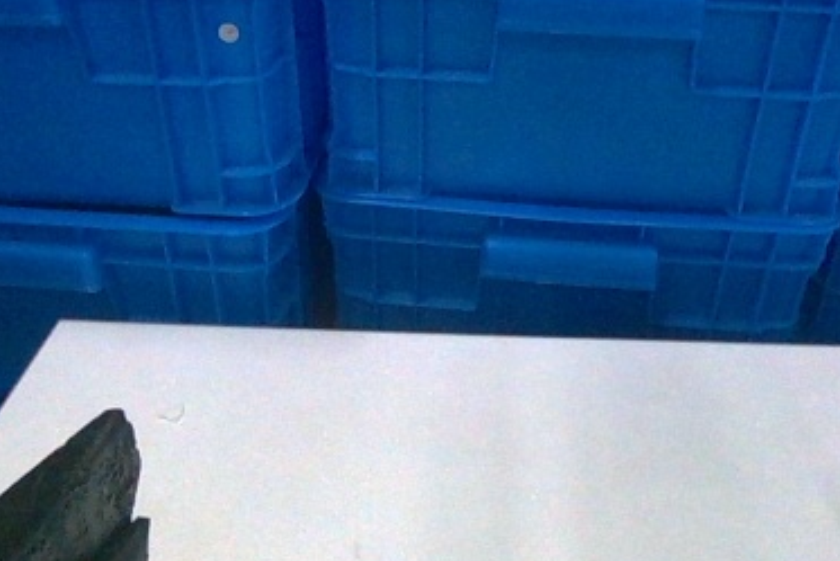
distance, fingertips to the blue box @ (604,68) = 0.414 m
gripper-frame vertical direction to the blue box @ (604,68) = down
